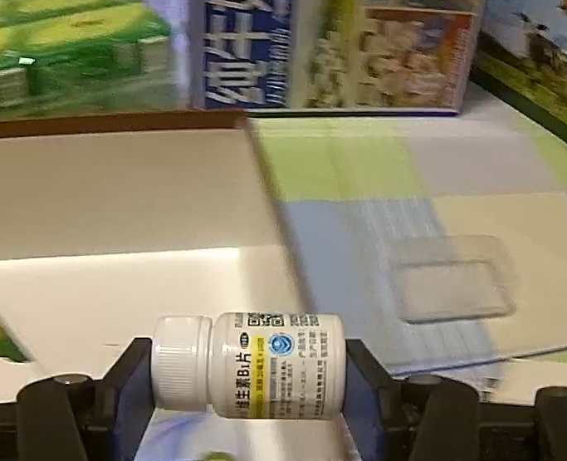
How far is the surface at (285, 8) from the surface at (4, 55)? 9.8in
Is the surface at (285, 8) less than 10in from the camera? Write 1 for yes and 0 for no. 0
Is the surface at (205, 52) farther from the camera than the surface at (4, 55)? Write 1 for yes and 0 for no. 1
Roughly how far is the surface at (331, 213) from the surface at (523, 154) in the actual scene? 9.3in
depth from camera for the surface at (523, 154) 23.5in
From where this photo was taken, how far away is the surface at (331, 213)? 19.8in
